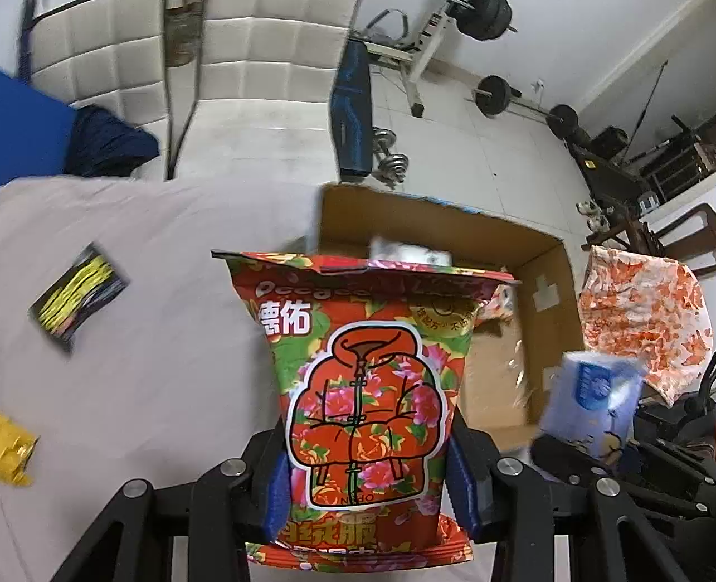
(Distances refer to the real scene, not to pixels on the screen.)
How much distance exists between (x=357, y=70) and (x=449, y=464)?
1.682m

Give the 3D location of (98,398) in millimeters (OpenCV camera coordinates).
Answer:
(-272, 107, 268)

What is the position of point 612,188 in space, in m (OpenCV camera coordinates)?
(2.018, -0.859, 2.096)

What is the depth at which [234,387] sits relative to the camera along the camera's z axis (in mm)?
321

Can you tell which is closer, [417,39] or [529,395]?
[529,395]

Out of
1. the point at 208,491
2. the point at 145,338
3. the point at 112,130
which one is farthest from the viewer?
the point at 112,130

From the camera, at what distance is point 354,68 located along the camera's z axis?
1.369 meters

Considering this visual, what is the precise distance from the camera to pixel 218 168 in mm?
735

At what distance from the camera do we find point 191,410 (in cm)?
29.8

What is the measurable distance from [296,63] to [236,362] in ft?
2.665

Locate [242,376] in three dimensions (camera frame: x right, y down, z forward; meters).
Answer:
(-0.118, 0.085, 0.327)

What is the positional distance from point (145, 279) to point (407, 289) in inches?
13.35

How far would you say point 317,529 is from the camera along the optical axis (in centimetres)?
8.7

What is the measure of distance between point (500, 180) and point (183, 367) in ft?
5.952

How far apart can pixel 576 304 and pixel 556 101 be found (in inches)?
102.08

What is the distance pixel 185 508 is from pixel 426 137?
180.8cm

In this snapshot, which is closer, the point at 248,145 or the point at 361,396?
the point at 361,396

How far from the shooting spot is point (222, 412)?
1.009 feet

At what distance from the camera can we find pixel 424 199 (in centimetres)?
33.1

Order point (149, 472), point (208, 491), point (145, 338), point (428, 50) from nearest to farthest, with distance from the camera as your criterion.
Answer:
1. point (208, 491)
2. point (149, 472)
3. point (145, 338)
4. point (428, 50)

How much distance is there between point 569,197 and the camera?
6.306 ft

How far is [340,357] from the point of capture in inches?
3.76

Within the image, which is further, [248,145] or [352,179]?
[352,179]
